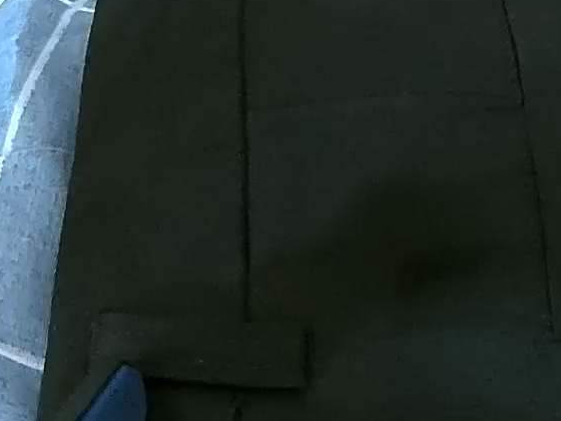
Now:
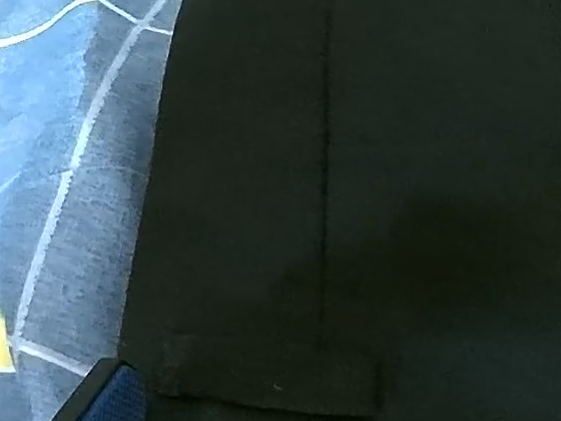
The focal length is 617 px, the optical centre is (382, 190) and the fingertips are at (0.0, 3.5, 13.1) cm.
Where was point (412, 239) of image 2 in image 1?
[338, 200]
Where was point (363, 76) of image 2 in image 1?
[280, 34]
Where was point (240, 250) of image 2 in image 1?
[161, 221]
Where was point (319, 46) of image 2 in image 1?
[235, 8]
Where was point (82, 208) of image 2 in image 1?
[15, 193]
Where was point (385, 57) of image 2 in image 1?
[303, 13]
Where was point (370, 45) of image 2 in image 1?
[287, 2]
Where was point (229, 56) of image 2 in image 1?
[147, 26]
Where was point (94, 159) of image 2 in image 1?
[26, 143]
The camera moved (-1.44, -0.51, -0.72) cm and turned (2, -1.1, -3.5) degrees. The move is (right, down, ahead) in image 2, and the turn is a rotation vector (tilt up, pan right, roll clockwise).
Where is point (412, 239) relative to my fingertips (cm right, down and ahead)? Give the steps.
In image 1: (338, 200)
Lens distortion: small
Corrected for the turn = (338, 200) rotated by (-2, 1.1, 3.5) degrees = (349, 219)
Shift in x = 349 − 412 = -63 px
Pixels from centre = 349 − 382 = -33 px
Depth = (focal length × move right − pixels from centre × move ahead) / shift = (617 × (-1.44) − (-33) × (-0.72)) / (-63) = (-888.48 − 23.76) / (-63) = -912.24 / (-63) = 14.5 cm
Right of the camera = (x − centre x) × depth / focal length = (412 − 382) × 14.5 / 617 = 0.7 cm
Down from the camera = (y − centre y) × depth / focal length = (239 − 190) × 14.5 / 617 = 1.2 cm
From the fingertips = (right, down, depth) − fingertips = (0.7, 1.2, 14.5) − (0.0, 3.5, 13.1) = (0.7, -2.3, 1.4) cm
Between the fingers? no
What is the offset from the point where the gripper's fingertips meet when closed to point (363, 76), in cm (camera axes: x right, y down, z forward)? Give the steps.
In image 1: (280, 34)
Lens distortion: small
Corrected for the turn = (280, 34) rotated by (-2, 1.1, 3.5) degrees = (302, 52)
Shift in x = 302 − 363 = -61 px
Pixels from centre = 302 − 382 = -80 px
Depth = (focal length × move right − pixels from centre × move ahead) / shift = (617 × (-1.44) − (-80) × (-0.72)) / (-61) = (-888.48 − 57.6) / (-61) = -946.08 / (-61) = 15.5 cm
Right of the camera = (x − centre x) × depth / focal length = (363 − 382) × 15.5 / 617 = -0.5 cm
Down from the camera = (y − centre y) × depth / focal length = (76 − 190) × 15.5 / 617 = -2.9 cm
From the fingertips = (right, down, depth) − fingertips = (-0.5, -2.9, 15.5) − (0.0, 3.5, 13.1) = (-0.5, -6.4, 2.4) cm
Between the fingers? no
